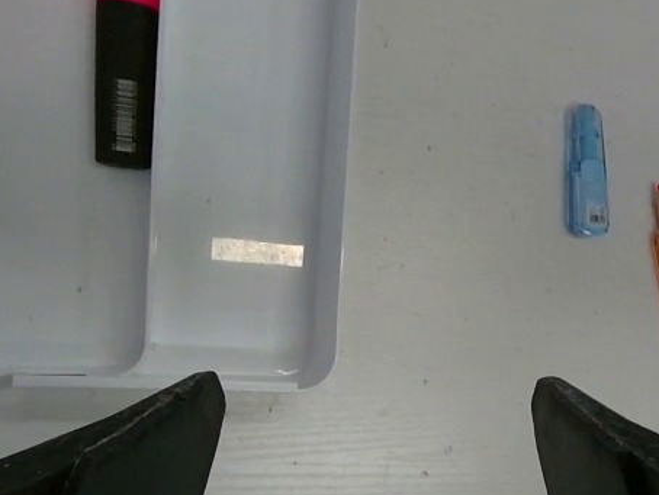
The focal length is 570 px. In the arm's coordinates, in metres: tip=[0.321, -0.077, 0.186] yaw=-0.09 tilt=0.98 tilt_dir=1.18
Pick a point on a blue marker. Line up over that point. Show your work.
Blue marker: at (588, 202)
Where the gripper would land: (261, 362)
Error right in the picture: about 0.202 m
Error up in the picture: about 0.101 m
Picture right, in the arm's axes = (cos(yaw), sin(yaw)) = (cos(-0.09), sin(-0.09)) = (0.996, -0.090)
Picture up, in the arm's axes = (-sin(yaw), cos(yaw)) = (0.090, 0.996)
Move = error right * picture right + error up * picture up = 0.202 * (0.996, -0.090) + 0.101 * (0.090, 0.996) = (0.210, 0.082) m
Goal = tip + move = (0.321, -0.077) + (0.210, 0.082) = (0.531, 0.005) m
Distance to move = sqrt(0.210^2 + 0.082^2) = 0.225 m
Lined up already (within 0.02 m)? 0.225 >= 0.02, so no
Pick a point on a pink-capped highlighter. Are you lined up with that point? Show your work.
Pink-capped highlighter: at (121, 55)
Where the gripper would land: (261, 362)
Error right in the picture: about -0.070 m
Error up in the picture: about 0.141 m
Picture right, in the arm's axes = (cos(yaw), sin(yaw)) = (cos(-0.09), sin(-0.09)) = (0.996, -0.090)
Picture up, in the arm's axes = (-sin(yaw), cos(yaw)) = (0.090, 0.996)
Move = error right * picture right + error up * picture up = -0.070 * (0.996, -0.090) + 0.141 * (0.090, 0.996) = (-0.057, 0.147) m
Goal = tip + move = (0.321, -0.077) + (-0.057, 0.147) = (0.264, 0.070) m
Distance to move = sqrt((-0.057)^2 + 0.147^2) = 0.158 m
Lined up (within 0.02 m)? 0.158 >= 0.02, so no
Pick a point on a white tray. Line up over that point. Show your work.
White tray: at (92, 275)
Where the gripper would land: (261, 362)
Error right in the picture: about -0.081 m
Error up in the picture: about 0.043 m
Picture right, in the arm's axes = (cos(yaw), sin(yaw)) = (cos(-0.09), sin(-0.09)) = (0.996, -0.090)
Picture up, in the arm's axes = (-sin(yaw), cos(yaw)) = (0.090, 0.996)
Move = error right * picture right + error up * picture up = -0.081 * (0.996, -0.090) + 0.043 * (0.090, 0.996) = (-0.077, 0.050) m
Goal = tip + move = (0.321, -0.077) + (-0.077, 0.050) = (0.244, -0.027) m
Distance to move = sqrt((-0.077)^2 + 0.050^2) = 0.092 m
Lined up already (within 0.02 m)? 0.092 >= 0.02, so no
